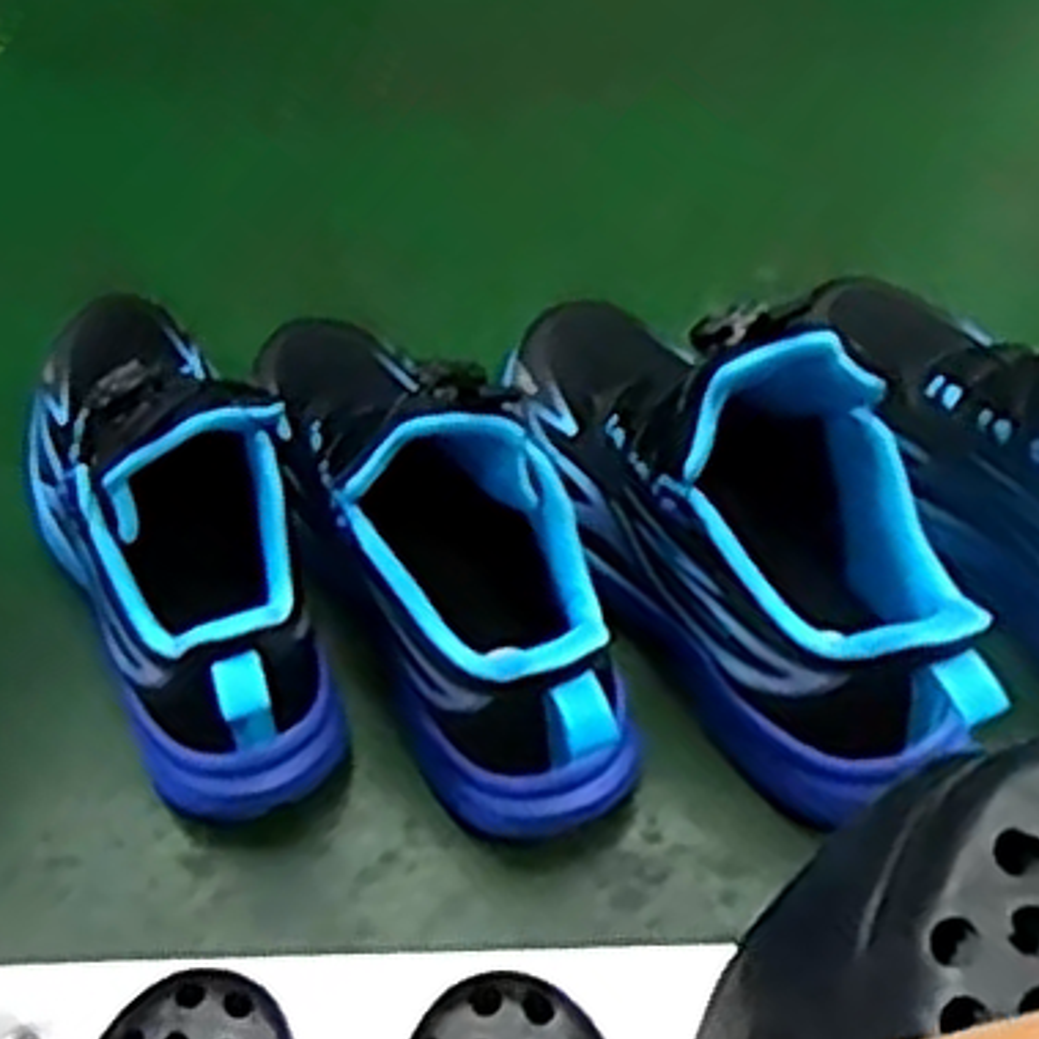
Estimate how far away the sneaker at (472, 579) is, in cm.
59.2
